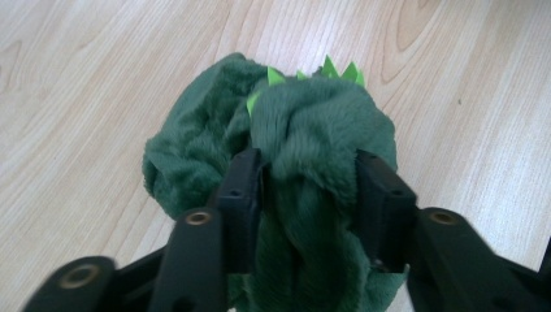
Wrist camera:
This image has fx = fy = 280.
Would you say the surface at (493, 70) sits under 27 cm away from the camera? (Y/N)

Y

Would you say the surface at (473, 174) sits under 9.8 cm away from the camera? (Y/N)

N

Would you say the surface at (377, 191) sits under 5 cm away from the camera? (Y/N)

N

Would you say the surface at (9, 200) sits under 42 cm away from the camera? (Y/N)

Y

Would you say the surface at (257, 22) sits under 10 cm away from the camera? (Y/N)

N

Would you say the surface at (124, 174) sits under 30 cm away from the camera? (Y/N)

Y

